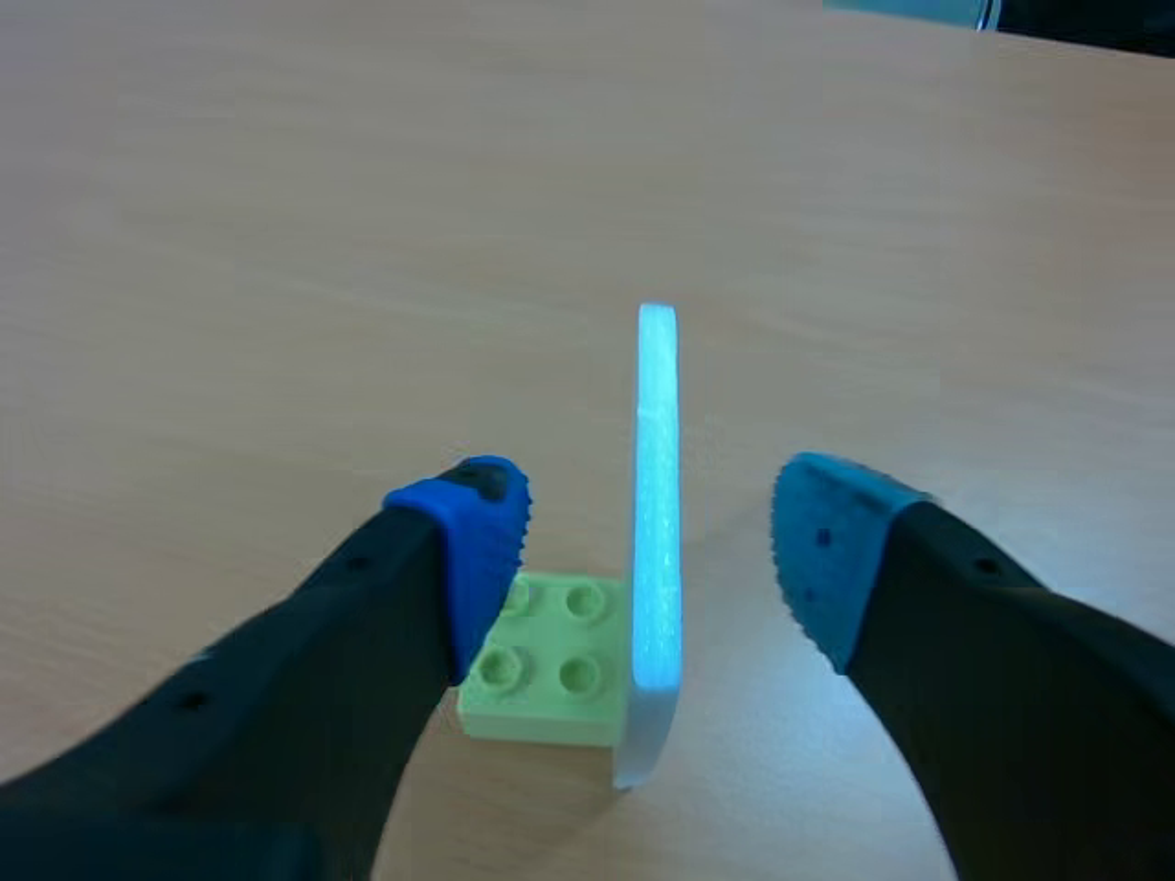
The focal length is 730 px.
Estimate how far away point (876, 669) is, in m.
0.114
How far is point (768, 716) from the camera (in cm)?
16.5
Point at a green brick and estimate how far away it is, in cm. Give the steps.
Position in the image: (548, 678)
Endpoints: (539, 742), (552, 575)
Apparent size = sqrt((552 - 539)**2 + (742 - 575)**2) = 168 px
Real size ~ 3.5 cm
Distance from the camera = focal length * real size / apparent size = 730 * 3.5 / 168 = 15.2 cm
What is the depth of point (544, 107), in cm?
31.1
